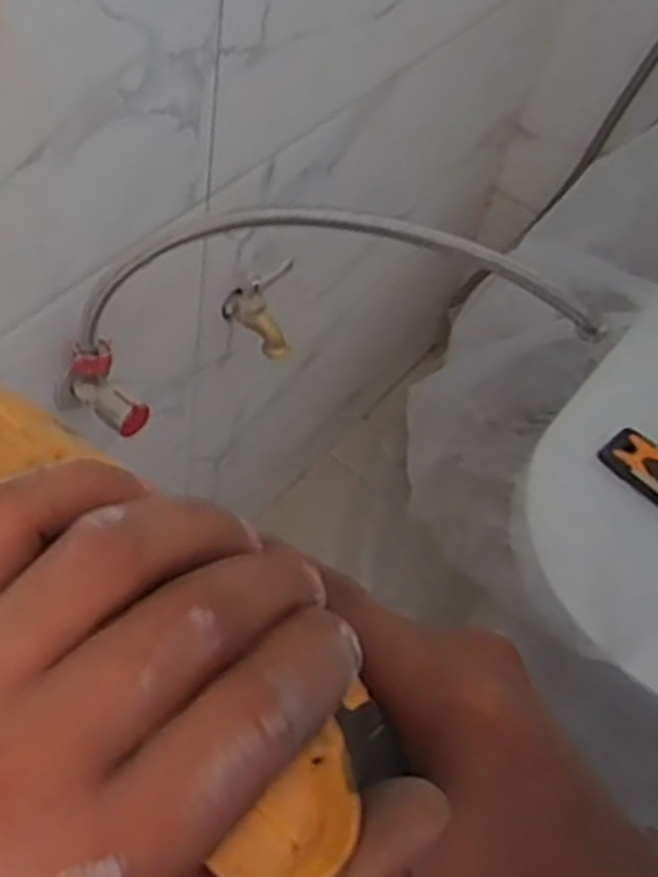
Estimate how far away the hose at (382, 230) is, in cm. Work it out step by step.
Edges: (79, 336), (598, 322)
Real span ≈ 34.3 cm
Apparent span = sqrt((598 - 79)^2 + (336 - 322)^2) = 519 px
Focal length ≈ 890 px
Distance from the camera = focal length * real span / apparent span = 890 * 34.3 / 519 = 58.8 cm
